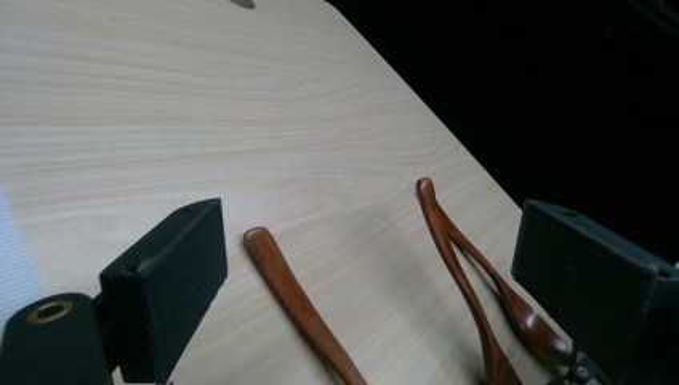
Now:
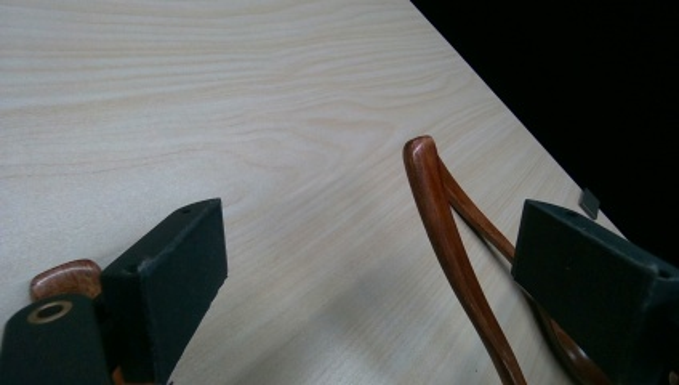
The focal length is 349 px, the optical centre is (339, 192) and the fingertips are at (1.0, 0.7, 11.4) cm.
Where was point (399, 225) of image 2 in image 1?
[411, 235]
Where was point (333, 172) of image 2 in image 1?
[369, 201]
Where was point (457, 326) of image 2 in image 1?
[449, 299]
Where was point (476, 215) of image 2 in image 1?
[460, 237]
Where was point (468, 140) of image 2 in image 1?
[454, 189]
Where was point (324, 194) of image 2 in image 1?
[365, 213]
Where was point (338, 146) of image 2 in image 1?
[370, 186]
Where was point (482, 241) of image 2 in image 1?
[464, 255]
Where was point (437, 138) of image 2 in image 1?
[433, 186]
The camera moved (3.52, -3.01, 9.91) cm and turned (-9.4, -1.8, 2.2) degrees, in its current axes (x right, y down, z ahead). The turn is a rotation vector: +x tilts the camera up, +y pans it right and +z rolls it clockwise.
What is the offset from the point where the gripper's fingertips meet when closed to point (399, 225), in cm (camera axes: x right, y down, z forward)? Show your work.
Same point in image 1: (411, 235)
Lens distortion: small
Without the rotation = (411, 235) rotated by (9.4, 1.8, -2.2) degrees = (423, 175)
Disparity in y = 175 − 225 = -50 px
Pixels from centre = 175 − 192 = -17 px
Depth = (focal length × move down − pixels from centre × move ahead) / disparity = (349 × (-3.01) − (-17) × 9.91) / (-50) = (-1050.49 − (-168.47)) / (-50) = -882.02 / (-50) = 17.6 cm
Right of the camera = (x − centre x) × depth / focal length = (399 − 339) × 17.6 / 349 = 3.0 cm
Down from the camera = (y − centre y) × depth / focal length = (225 − 192) × 17.6 / 349 = 1.7 cm
From the fingertips = (right, down, depth) − fingertips = (3.0, 1.7, 17.6) − (1.0, 0.7, 11.4) = (2.0, 1.0, 6.2) cm
Between the fingers? no
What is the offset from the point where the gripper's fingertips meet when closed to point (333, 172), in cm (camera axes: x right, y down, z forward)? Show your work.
Same point in image 1: (369, 201)
Lens distortion: small
Without the rotation = (369, 201) rotated by (9.4, 1.8, -2.2) degrees = (380, 142)
Disparity in x = 380 − 333 = 47 px
Pixels from centre = 380 − 339 = 41 px
Depth = (focal length × move right − pixels from centre × move ahead) / disparity = (349 × 3.52 − 41 × 9.91) / 47 = (1228.48 − 406.31) / 47 = 822.17 / 47 = 17.5 cm
Right of the camera = (x − centre x) × depth / focal length = (333 − 339) × 17.5 / 349 = -0.3 cm
Down from the camera = (y − centre y) × depth / focal length = (172 − 192) × 17.5 / 349 = -1.0 cm
From the fingertips = (right, down, depth) − fingertips = (-0.3, -1.0, 17.5) − (1.0, 0.7, 11.4) = (-1.3, -1.7, 6.1) cm
Between the fingers? no
